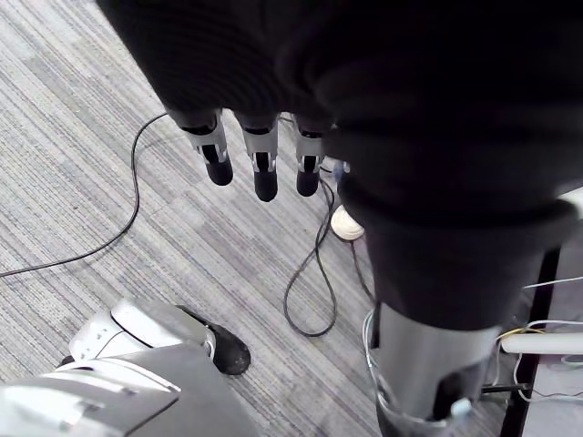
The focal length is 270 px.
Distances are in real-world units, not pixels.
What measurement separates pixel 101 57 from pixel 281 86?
0.835 m

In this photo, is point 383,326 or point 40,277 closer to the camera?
point 383,326

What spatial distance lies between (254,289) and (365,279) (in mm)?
306

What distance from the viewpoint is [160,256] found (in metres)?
0.570

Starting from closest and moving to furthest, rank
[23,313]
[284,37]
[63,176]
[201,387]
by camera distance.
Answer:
[284,37] < [201,387] < [23,313] < [63,176]

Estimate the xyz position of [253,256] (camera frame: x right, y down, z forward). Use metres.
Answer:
(-0.106, 0.068, 0.645)

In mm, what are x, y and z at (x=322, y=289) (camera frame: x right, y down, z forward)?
(60, 157, 685)

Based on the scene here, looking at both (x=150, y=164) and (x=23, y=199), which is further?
(x=150, y=164)

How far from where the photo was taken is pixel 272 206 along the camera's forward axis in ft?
2.324

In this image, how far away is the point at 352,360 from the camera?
0.654 meters

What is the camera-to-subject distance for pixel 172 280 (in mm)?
563

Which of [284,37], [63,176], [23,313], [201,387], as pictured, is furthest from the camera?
[63,176]

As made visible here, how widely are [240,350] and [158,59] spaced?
56.9 cm

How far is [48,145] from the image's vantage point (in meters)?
0.548

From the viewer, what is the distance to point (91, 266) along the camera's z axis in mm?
516

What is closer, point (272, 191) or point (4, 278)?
point (272, 191)

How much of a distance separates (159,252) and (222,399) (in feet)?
1.493

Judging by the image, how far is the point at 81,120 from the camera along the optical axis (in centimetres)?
58.9

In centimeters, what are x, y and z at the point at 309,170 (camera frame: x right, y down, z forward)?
(0.6, -3.4, 16.3)

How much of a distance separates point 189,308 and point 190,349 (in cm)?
33.9

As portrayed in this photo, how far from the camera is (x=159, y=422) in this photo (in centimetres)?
11.1

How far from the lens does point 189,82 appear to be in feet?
0.235

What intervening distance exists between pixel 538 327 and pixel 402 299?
1060 millimetres
